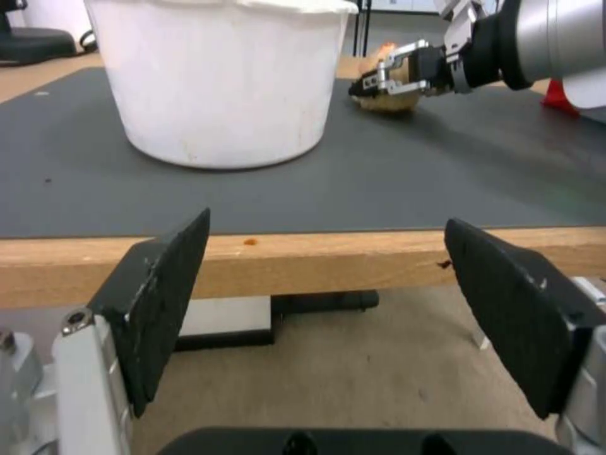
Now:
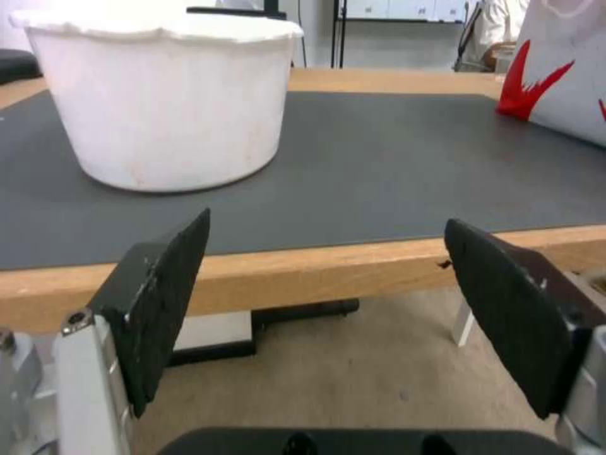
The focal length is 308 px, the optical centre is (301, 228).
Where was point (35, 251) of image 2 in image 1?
[92, 221]
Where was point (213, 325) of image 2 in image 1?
[232, 312]
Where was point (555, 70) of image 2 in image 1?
out of view
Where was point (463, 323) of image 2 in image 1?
hidden
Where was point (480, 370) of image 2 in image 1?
[502, 375]
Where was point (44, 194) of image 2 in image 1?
[95, 166]
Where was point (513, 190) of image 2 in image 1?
[574, 184]
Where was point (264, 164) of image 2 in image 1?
[313, 145]
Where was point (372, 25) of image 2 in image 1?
[395, 18]
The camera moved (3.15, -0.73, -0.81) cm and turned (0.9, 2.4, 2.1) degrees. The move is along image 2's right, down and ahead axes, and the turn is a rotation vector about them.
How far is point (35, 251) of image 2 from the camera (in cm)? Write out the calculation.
In image 1: (92, 221)
Lens distortion: small
With the camera's turn undone = (92, 221) rotated by (-0.9, -2.4, -2.1) degrees = (73, 234)
Disparity in x = 73 - 35 = 38 px
Pixels from centre = 73 - 301 = -228 px
Depth = (focal length * move right - pixels from centre * move ahead) / disparity = (308 * 3.15 - (-228) * (-0.81)) / 38 = (970.2 - 184.68) / 38 = 785.52 / 38 = 20.7 cm
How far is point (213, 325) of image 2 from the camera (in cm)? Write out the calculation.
In image 1: (232, 312)
Lens distortion: small, but non-square pixels can throw off triangulation
Depth ≈ 110.7 cm
